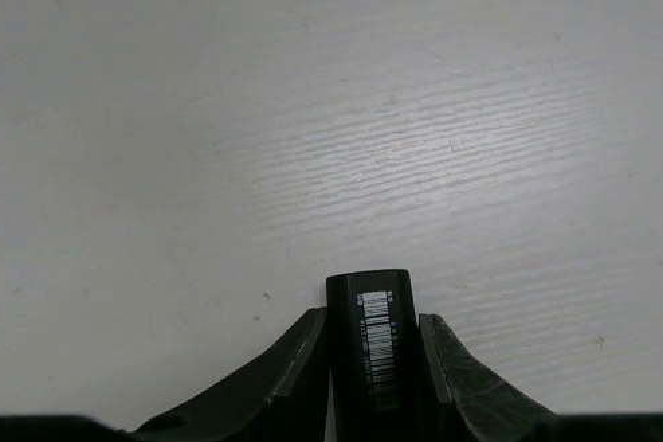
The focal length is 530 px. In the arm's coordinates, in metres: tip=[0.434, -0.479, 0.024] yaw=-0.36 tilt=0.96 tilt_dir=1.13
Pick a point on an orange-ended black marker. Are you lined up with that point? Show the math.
Orange-ended black marker: at (372, 312)
Spot straight below the gripper: (375, 322)
Error right in the image ~ -0.001 m
Error up in the image ~ 0.004 m
Image right, in the arm's axes = (cos(yaw), sin(yaw)) = (cos(-0.36), sin(-0.36)) = (0.936, -0.352)
Image up, in the arm's axes = (-sin(yaw), cos(yaw)) = (0.352, 0.936)
Move = error right * image right + error up * image up = -0.001 * (0.936, -0.352) + 0.004 * (0.352, 0.936) = (0.000, 0.004) m
New position = tip + move = (0.434, -0.479) + (0.000, 0.004) = (0.434, -0.475) m
Distance to move = sqrt(0.000**2 + 0.004**2) = 0.004 m
Lined up (within 0.02 m)? 0.004 < 0.02, so yes
